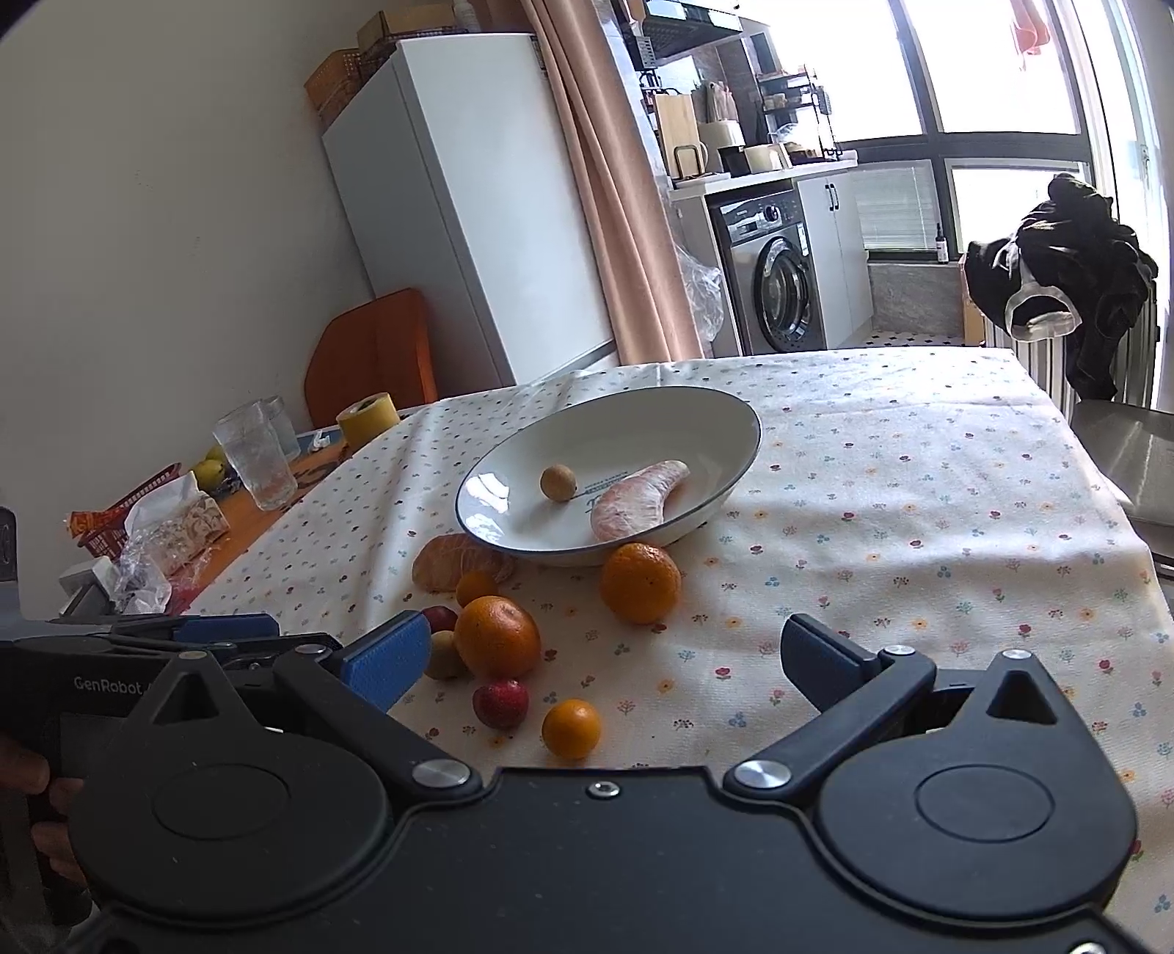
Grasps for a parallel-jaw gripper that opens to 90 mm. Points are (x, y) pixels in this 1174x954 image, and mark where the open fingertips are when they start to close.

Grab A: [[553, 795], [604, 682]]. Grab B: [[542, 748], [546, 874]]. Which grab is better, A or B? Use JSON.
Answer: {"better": "A", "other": "finger_hits_object"}

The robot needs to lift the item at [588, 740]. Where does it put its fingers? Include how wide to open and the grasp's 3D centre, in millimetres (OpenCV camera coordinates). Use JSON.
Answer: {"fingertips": [[525, 760], [624, 708]], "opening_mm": 47, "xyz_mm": [-11, 103, 208]}

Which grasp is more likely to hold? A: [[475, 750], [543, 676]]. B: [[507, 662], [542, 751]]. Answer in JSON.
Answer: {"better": "A", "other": "blocked"}

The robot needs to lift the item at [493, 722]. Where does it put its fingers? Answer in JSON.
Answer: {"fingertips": [[452, 726], [558, 691]]}

